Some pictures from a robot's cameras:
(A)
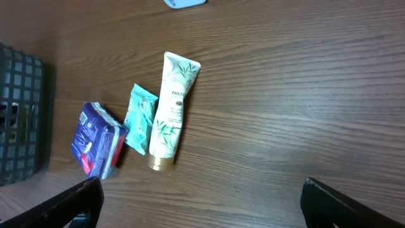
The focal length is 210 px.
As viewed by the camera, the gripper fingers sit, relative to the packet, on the right.
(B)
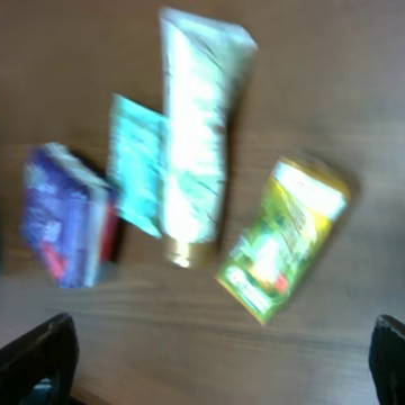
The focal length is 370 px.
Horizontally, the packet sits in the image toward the right.
